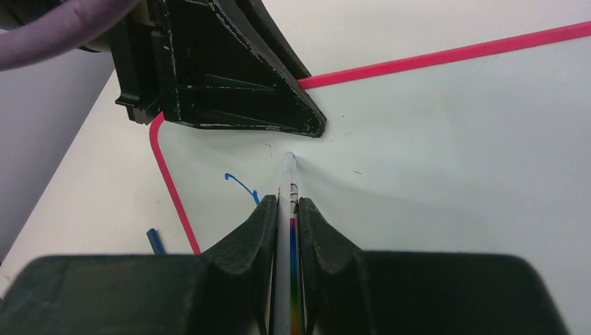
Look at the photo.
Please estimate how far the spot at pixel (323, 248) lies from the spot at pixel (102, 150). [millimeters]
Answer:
I get 509 mm.
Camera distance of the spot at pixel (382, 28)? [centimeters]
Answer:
Estimated at 38.4 cm.
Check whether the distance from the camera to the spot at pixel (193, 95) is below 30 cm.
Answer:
Yes
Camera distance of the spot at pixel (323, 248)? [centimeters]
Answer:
Estimated at 8.3 cm.
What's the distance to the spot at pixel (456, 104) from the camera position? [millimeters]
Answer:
The depth is 157 mm.
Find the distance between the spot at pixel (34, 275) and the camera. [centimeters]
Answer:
Approximately 3.2 cm.
